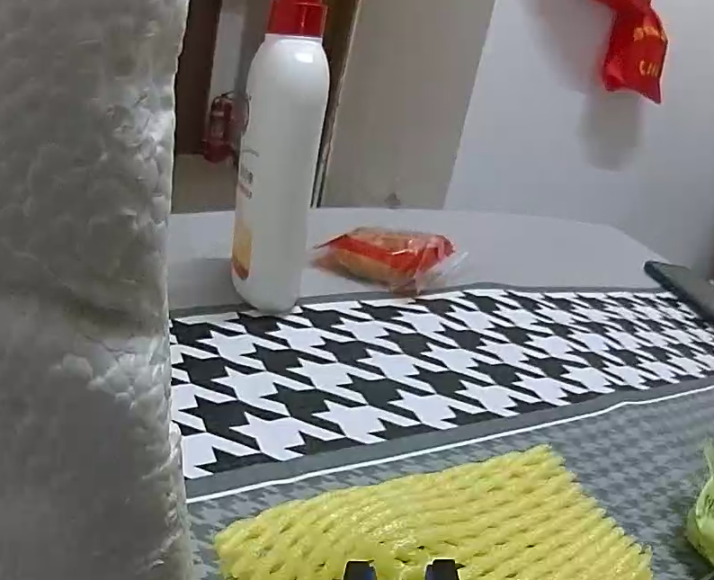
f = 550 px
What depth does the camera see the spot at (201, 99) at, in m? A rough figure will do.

3.5 m

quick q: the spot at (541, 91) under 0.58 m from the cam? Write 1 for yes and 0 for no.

0

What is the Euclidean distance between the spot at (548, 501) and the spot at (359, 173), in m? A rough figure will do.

1.8 m

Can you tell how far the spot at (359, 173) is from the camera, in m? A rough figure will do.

1.9 m

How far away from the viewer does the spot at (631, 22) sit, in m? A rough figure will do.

1.3 m

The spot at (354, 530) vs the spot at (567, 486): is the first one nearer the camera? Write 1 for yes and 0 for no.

1

